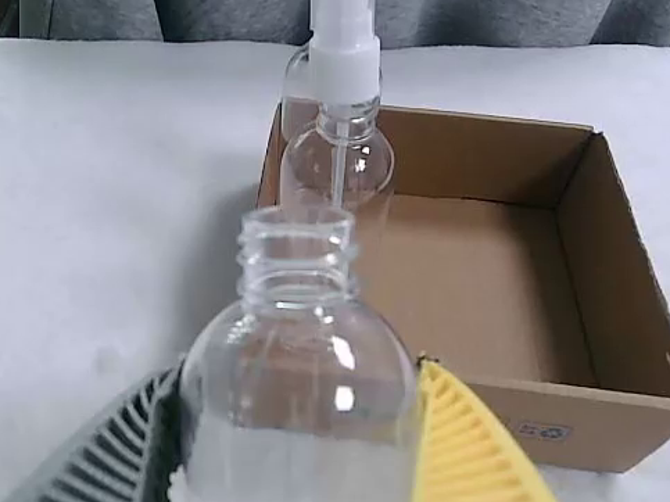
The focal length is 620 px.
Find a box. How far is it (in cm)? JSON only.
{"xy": [511, 232], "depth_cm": 34.5}
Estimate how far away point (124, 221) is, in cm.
34.2
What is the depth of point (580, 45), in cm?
49.0
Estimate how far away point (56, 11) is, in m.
0.485
